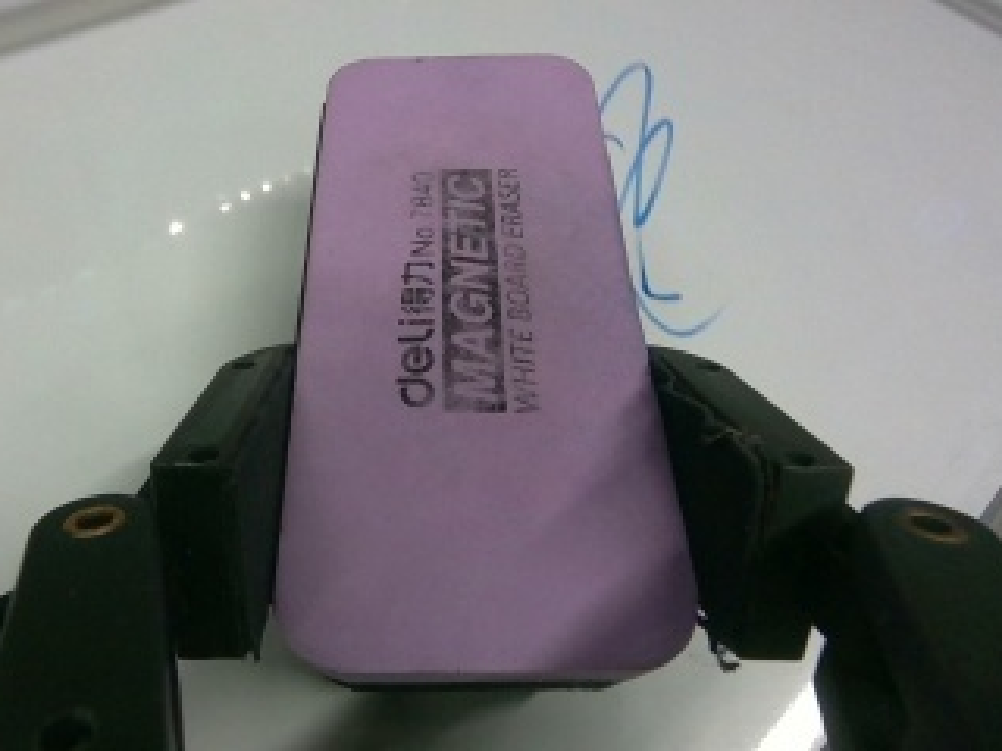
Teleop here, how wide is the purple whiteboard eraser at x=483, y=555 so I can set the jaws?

4.5 cm.

